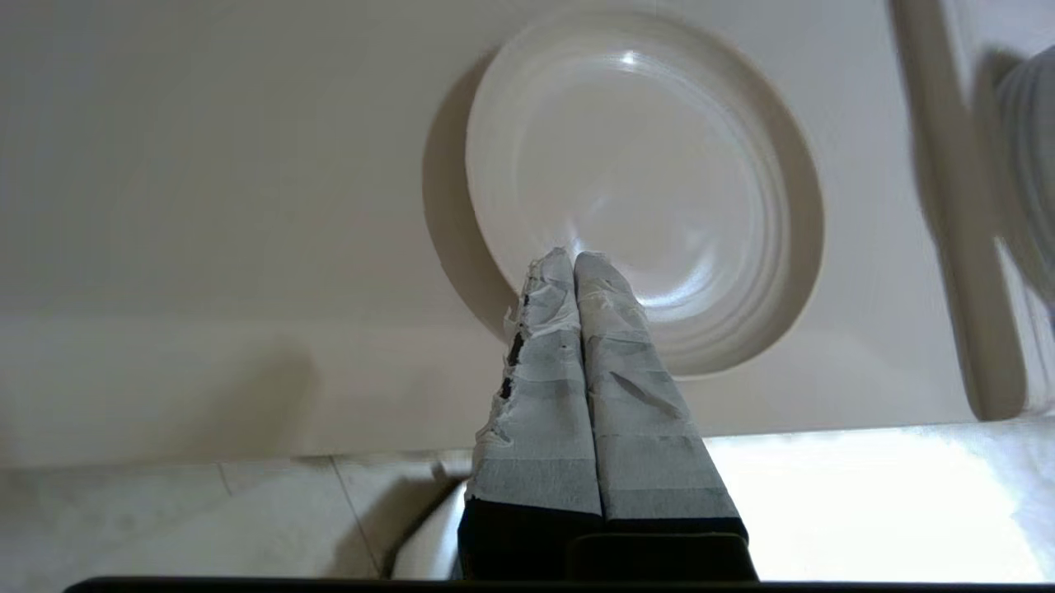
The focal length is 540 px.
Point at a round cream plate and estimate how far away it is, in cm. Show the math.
Pixel: (639, 161)
Edges: (478, 89), (816, 274)
Apparent size = √((816 − 478)² + (274 − 89)²) = 385 px
True size ≈ 20.2 cm
Distance = focal length × true size ÷ apparent size = 540 × 20.2 ÷ 385 = 28.3 cm
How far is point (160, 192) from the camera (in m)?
0.215
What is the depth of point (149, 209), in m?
0.212
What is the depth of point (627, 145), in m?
0.294
